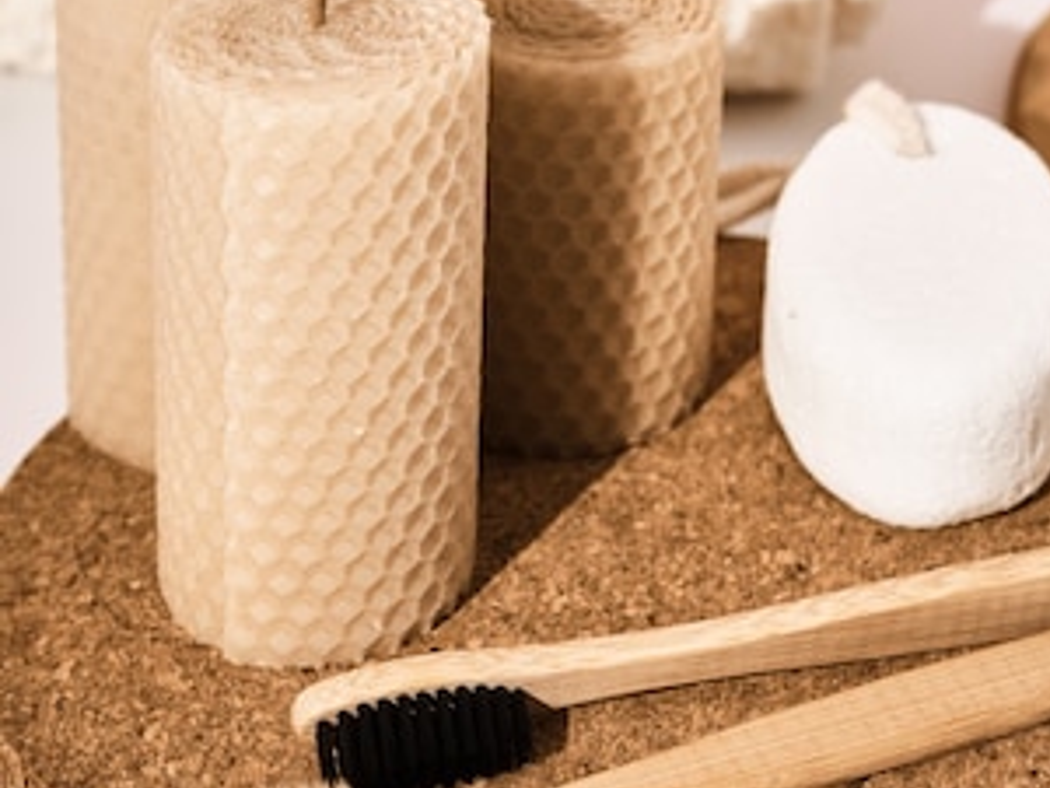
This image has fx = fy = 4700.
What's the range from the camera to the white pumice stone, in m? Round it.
0.73 metres
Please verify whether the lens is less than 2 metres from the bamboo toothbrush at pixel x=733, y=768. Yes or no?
yes
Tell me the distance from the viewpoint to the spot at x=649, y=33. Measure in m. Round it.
0.74 metres
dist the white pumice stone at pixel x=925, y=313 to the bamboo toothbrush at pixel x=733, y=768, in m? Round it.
0.08 metres
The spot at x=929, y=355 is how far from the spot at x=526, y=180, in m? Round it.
0.07 metres
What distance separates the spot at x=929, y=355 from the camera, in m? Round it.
0.73 metres
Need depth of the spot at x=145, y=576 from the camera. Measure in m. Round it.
0.72 metres
